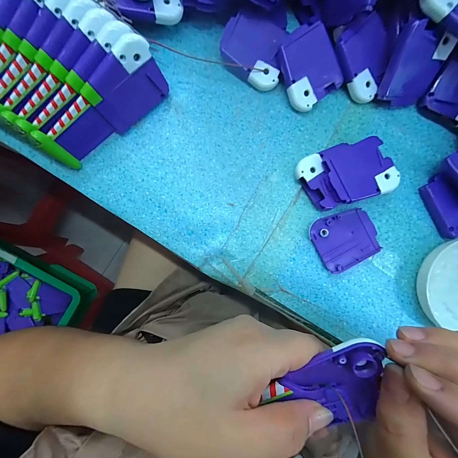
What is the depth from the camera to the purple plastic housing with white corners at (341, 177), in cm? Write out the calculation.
Opposite edges: (302, 187), (393, 161)
True span parallel to the image plane ≈ 8.7 cm
Span in pixels = √((393 − 302)² + (187 − 161)²) = 95 px
Focal length ≈ 230 px
Distance = focal length × true span ÷ span in pixels = 230 × 8.7 ÷ 95 = 21.1 cm
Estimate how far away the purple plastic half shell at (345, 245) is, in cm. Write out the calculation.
Opposite edges: (316, 252), (372, 223)
True span parallel to the image plane ≈ 6.0 cm
Span in pixels = √((372 − 316)² + (252 − 223)²) = 63 px
Distance = focal length × true span ÷ span in pixels = 230 × 6.0 ÷ 63 = 21.9 cm
